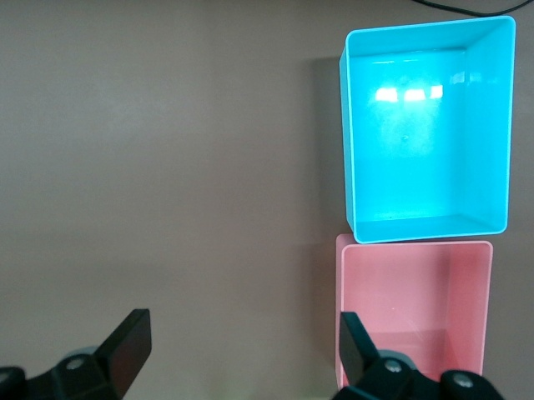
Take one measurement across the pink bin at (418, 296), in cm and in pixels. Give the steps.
Real size ~ 24.6 cm
Edge pixels: (336, 310), (487, 312)
Apparent size = sqrt((487 - 336)**2 + (312 - 310)**2) = 151 px
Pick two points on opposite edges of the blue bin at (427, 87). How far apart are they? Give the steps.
Real size ~ 32.0 cm
Edge pixels: (426, 24), (435, 236)
Apparent size = sqrt((435 - 426)**2 + (236 - 24)**2) = 212 px
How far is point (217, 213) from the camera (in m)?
0.609
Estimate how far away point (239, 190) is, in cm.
60.1
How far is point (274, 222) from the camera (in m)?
0.610
